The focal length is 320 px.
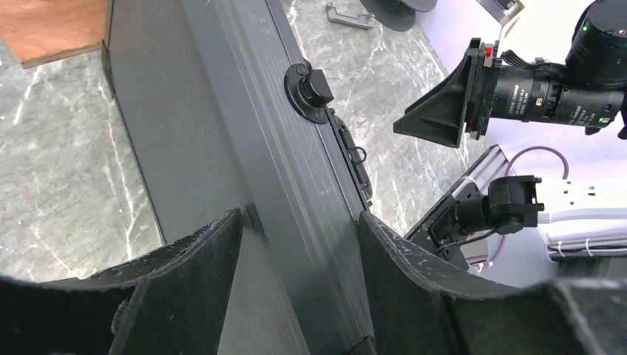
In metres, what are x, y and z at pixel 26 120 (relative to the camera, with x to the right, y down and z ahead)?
(-0.283, -0.059, 0.311)

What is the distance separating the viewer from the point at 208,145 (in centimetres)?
17.4

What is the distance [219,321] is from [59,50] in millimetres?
371

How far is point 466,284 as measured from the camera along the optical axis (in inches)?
2.61

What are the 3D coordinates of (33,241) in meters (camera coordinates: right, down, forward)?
(-0.255, 0.057, 0.289)

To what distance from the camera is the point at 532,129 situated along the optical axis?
0.72m

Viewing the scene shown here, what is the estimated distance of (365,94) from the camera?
1.935 feet

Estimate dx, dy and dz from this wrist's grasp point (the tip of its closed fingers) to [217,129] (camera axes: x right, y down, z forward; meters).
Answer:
(-0.041, -0.042, 0.008)

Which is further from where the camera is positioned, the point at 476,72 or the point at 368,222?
the point at 476,72

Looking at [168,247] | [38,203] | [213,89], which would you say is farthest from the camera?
[38,203]

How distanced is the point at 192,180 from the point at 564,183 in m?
0.53

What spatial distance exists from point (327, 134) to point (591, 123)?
31.0cm

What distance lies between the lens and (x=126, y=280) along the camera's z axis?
68 millimetres

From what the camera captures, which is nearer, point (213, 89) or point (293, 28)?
point (213, 89)

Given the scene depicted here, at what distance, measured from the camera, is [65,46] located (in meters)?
0.34

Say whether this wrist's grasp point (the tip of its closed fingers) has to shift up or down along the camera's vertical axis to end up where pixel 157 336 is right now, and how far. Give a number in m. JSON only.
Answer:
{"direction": "down", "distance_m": 0.017}

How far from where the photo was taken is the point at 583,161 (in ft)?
2.25

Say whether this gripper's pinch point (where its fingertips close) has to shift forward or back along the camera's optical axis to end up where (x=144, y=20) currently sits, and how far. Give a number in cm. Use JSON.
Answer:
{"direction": "forward", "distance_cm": 7.4}

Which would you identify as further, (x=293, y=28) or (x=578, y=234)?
(x=578, y=234)

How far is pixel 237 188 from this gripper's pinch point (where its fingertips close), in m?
0.03

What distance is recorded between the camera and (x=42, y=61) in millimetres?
329

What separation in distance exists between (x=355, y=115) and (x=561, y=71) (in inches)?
11.99

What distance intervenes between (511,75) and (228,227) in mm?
318

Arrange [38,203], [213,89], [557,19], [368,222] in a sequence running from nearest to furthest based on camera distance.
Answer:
[368,222], [213,89], [38,203], [557,19]

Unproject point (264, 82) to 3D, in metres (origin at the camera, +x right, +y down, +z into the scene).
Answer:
(-0.021, -0.042, 0.139)

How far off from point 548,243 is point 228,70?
3.006ft

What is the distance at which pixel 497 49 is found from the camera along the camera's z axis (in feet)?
1.01
